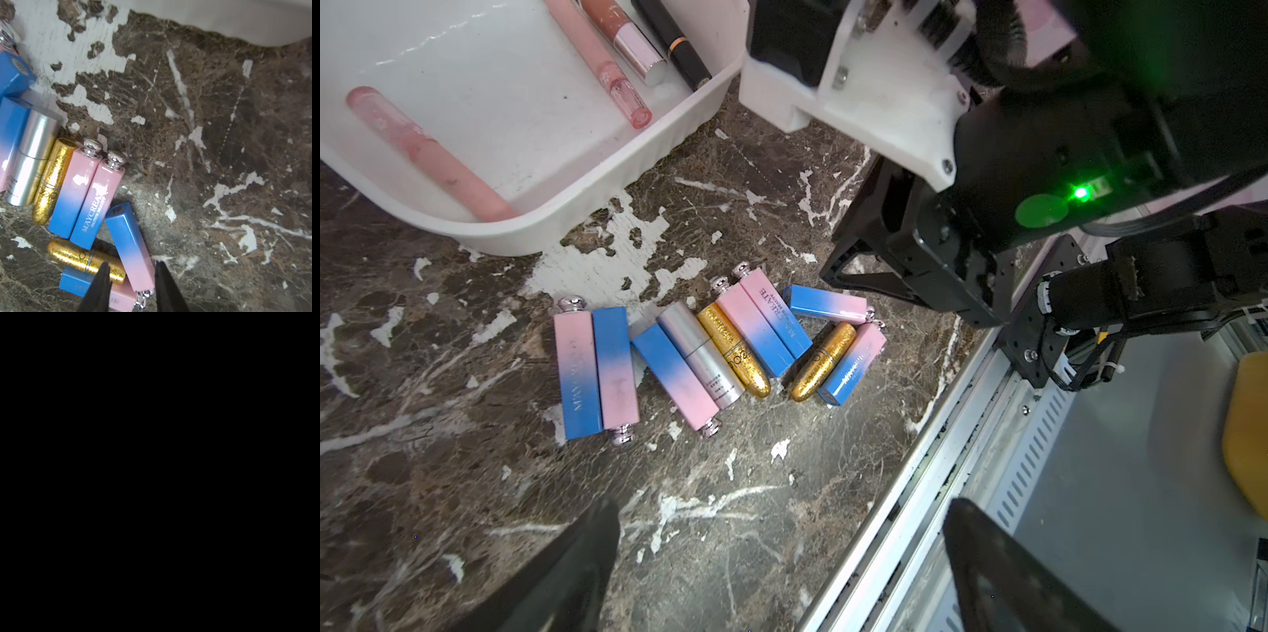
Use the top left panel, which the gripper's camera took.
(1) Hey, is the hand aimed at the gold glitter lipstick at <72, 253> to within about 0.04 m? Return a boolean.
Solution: False
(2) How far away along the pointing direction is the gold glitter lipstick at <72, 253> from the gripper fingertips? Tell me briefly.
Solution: 0.040 m.
